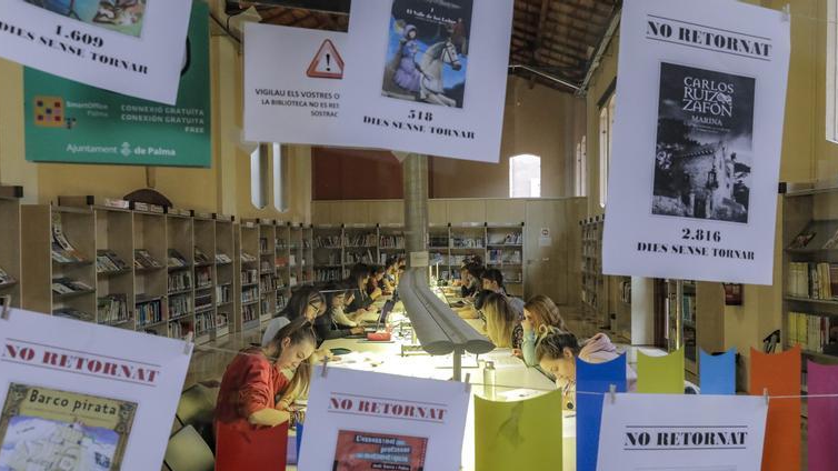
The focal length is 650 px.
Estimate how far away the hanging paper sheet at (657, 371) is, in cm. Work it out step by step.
Opposite edges: (635, 370), (684, 370)
Actual size: about 8.8 cm
Size in the image = 684 - 635 = 49 px
Depth = focal length * actual size / size in the image = 650 * 8.8 / 49 = 116.7 cm
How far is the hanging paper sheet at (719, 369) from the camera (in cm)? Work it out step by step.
Opposite edges: (729, 349), (729, 395)
Actual size: about 8.6 cm
Size in the image = 395 - 349 = 46 px
Depth = focal length * actual size / size in the image = 650 * 8.6 / 46 = 121.5 cm
